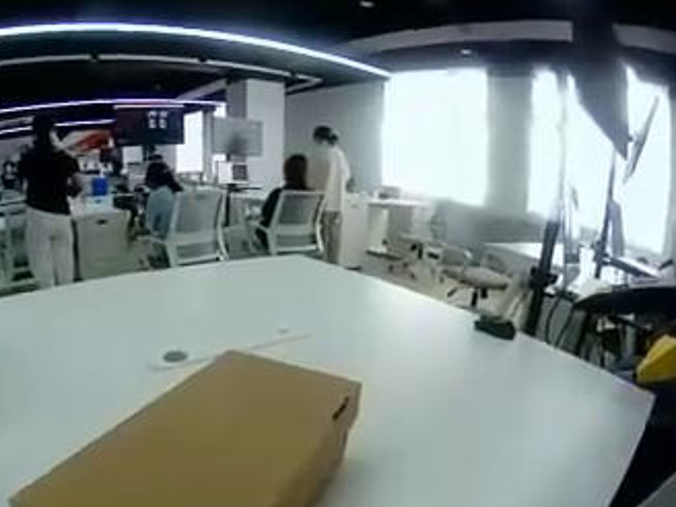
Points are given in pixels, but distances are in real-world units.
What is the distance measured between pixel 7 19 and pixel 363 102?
4.315 meters

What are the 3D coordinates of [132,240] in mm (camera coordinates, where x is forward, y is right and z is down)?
(2955, -1487, -142)

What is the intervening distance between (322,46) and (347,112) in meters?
1.133

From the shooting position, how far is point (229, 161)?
3.892 metres

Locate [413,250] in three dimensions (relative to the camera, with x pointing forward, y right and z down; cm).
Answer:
(456.0, 79.4, -5.1)

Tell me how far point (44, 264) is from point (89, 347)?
222.3cm

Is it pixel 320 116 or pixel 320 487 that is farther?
pixel 320 116

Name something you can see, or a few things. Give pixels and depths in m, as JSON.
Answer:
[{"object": "white table", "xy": [423, 413], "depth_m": 0.547}]

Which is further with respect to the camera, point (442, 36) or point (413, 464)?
point (442, 36)

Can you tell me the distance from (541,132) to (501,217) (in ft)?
3.450

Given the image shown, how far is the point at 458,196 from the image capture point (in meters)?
4.867

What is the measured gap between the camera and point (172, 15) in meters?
3.827

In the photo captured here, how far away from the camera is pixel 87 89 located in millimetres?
5425

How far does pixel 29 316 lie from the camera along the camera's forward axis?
75.8 centimetres

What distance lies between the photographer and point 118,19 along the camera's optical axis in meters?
3.406

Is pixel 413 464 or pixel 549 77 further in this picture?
pixel 549 77

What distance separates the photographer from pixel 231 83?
6028 mm

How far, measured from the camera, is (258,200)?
3879 millimetres
